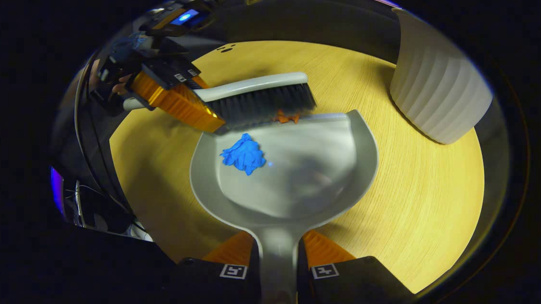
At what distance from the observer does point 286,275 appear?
6.2 centimetres

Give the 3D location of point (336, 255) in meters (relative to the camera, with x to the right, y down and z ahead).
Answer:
(0.042, 0.075, 0.070)

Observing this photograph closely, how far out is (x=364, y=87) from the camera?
237mm

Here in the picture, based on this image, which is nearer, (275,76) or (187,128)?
(275,76)

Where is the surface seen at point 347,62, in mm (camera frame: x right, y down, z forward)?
(195, -269, 298)

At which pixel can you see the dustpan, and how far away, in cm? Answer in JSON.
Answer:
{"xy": [301, 175], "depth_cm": 14.9}

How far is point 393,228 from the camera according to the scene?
0.114 meters

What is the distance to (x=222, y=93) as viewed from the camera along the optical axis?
0.149 metres

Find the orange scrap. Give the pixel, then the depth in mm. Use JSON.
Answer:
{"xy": [286, 119], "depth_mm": 172}

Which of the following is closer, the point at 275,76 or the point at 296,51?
the point at 275,76

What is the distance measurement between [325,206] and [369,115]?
0.591 ft

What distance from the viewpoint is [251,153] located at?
169 millimetres

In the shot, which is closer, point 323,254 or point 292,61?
point 323,254

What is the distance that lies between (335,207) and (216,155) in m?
0.147

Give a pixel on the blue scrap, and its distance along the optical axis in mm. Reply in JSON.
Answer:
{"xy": [244, 154], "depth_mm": 171}

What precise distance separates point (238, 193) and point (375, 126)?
0.217 meters

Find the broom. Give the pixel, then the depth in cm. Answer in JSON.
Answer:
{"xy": [258, 96], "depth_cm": 15.8}

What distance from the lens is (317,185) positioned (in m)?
0.140

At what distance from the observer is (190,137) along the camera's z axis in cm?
24.3

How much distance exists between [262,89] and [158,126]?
0.967 feet

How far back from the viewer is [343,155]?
146mm
